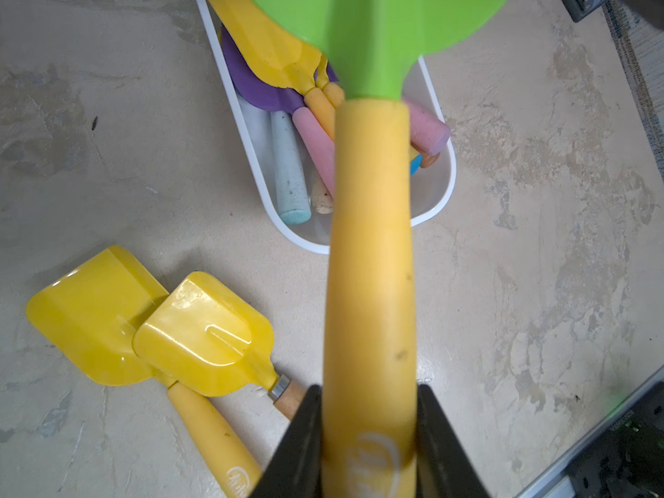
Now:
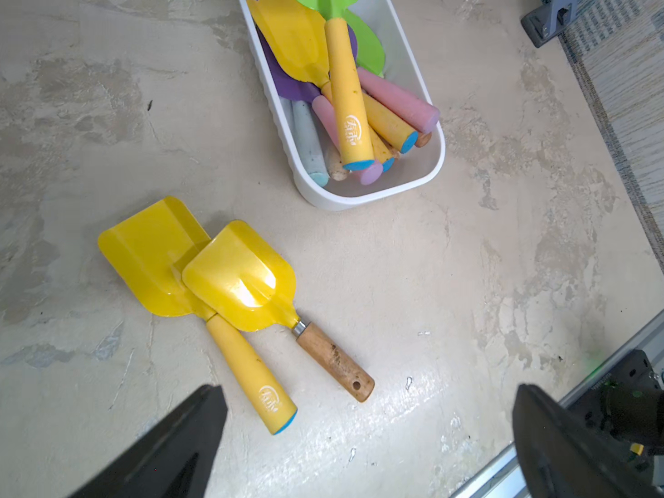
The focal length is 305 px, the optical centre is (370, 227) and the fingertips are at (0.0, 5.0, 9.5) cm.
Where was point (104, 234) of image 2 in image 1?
[36, 297]
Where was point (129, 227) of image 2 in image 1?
[68, 285]
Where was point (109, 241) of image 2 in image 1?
[43, 306]
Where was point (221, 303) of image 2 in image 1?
[183, 369]
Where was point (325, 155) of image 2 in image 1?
[308, 183]
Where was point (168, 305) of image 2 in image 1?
[121, 372]
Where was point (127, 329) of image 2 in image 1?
[76, 399]
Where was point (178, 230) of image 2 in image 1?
[130, 283]
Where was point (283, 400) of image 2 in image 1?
[254, 481]
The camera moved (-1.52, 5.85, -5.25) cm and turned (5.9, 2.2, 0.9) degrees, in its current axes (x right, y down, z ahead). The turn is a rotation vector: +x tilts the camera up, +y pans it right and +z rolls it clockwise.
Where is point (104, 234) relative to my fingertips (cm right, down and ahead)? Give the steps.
In image 1: (36, 297)
Lens distortion: small
Corrected for the turn = (36, 297) rotated by (-5.9, -2.2, -0.9) degrees = (-1, 341)
Parallax in y = 341 - 234 = 107 px
Pixels from centre = 341 - 227 = 114 px
Depth = (focal length × move down - pixels from centre × move ahead) / parallax = (305 × 5.85 - 114 × (-5.25)) / 107 = (1784.25 - (-598.5)) / 107 = 2382.75 / 107 = 22.3 cm
Right of the camera = (x - centre x) × depth / focal length = (104 - 370) × 22.3 / 305 = -19.4 cm
Down from the camera = (y - centre y) × depth / focal length = (234 - 227) × 22.3 / 305 = 0.5 cm
From the fingertips = (right, down, depth) - fingertips = (-19.4, 0.5, 22.3) - (0.0, 5.0, 9.5) = (-19.4, -4.5, 12.8) cm
Between the fingers? no
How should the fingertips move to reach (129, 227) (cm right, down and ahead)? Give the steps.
In image 1: (68, 285)
Lens distortion: small
Corrected for the turn = (68, 285) rotated by (-5.9, -2.2, -0.9) degrees = (36, 327)
Parallax in y = 327 - 227 = 100 px
Pixels from centre = 327 - 227 = 100 px
Depth = (focal length × move down - pixels from centre × move ahead) / parallax = (305 × 5.85 - 100 × (-5.25)) / 100 = (1784.25 - (-525)) / 100 = 2309.25 / 100 = 23.1 cm
Right of the camera = (x - centre x) × depth / focal length = (129 - 370) × 23.1 / 305 = -18.3 cm
Down from the camera = (y - centre y) × depth / focal length = (227 - 227) × 23.1 / 305 = 0.0 cm
From the fingertips = (right, down, depth) - fingertips = (-18.3, 0.0, 23.1) - (0.0, 5.0, 9.5) = (-18.3, -5.0, 13.6) cm
Between the fingers? no
